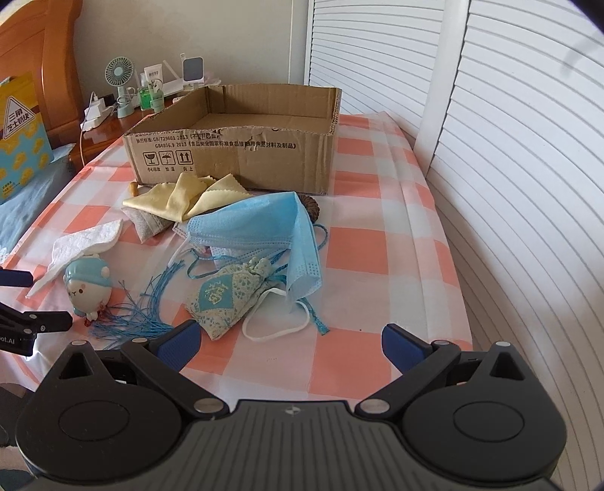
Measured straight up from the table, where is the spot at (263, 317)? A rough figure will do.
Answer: Its height is 0 centimeters.
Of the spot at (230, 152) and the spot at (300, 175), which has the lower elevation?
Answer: It's the spot at (300, 175).
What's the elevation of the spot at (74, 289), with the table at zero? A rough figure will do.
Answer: Its height is 3 centimeters.
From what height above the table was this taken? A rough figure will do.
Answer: The camera is at 18 centimeters.
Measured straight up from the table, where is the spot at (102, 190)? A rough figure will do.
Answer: It's 0 centimeters up.
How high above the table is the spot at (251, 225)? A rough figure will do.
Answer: Its height is 3 centimeters.
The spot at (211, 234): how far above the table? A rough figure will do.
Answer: Its height is 3 centimeters.
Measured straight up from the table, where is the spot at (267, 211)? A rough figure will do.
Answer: Its height is 4 centimeters.
